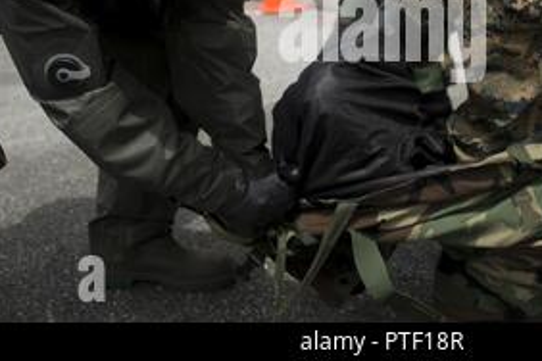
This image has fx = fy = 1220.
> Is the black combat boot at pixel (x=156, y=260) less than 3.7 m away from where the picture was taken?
Yes
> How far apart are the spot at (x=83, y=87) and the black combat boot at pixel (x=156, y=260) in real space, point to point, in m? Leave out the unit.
0.59
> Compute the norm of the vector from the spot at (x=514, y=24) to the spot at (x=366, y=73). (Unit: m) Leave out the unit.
0.33
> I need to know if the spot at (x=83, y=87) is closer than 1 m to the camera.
No
